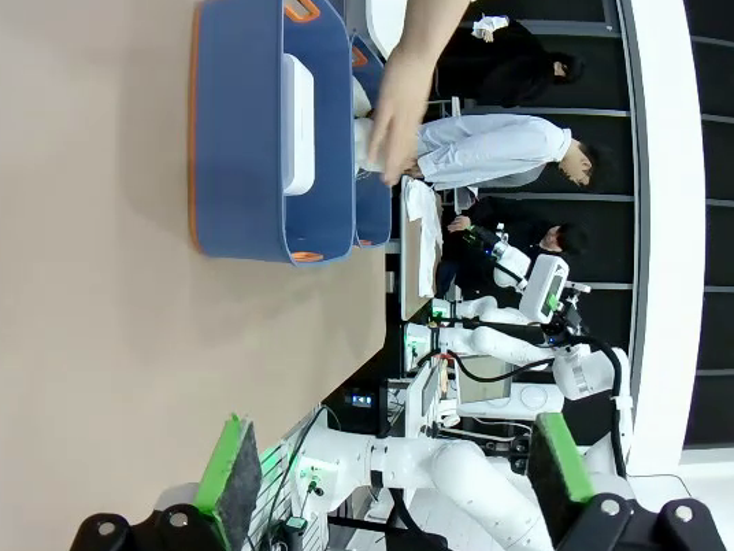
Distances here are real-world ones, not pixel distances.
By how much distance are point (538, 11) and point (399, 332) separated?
14.726 ft

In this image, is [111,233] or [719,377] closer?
[111,233]

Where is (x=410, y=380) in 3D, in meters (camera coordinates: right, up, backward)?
(0.204, -0.497, -2.299)

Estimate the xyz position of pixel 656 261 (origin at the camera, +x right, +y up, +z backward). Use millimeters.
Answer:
(2638, 167, -3986)

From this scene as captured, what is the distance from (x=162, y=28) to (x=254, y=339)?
1.104ft

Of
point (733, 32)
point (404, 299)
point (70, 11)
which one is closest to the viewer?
point (70, 11)

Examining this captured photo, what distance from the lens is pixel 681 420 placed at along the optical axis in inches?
153.19

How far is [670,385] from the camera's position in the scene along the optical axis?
393.2 cm

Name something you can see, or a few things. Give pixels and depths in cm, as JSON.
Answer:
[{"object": "basket", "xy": [249, 133], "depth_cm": 39.8}, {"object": "clock", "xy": [300, 128], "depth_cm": 46.3}]

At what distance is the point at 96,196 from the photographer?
312 millimetres

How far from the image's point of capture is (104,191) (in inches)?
12.64

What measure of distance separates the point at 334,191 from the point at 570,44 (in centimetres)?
513.9

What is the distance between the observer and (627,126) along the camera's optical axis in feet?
14.301

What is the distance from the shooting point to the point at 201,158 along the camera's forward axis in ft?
1.379

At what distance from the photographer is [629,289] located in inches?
171.61

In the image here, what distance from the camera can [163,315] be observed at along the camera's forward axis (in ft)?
1.266

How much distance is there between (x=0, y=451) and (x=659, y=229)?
4769mm

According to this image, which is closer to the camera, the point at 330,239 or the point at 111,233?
the point at 111,233
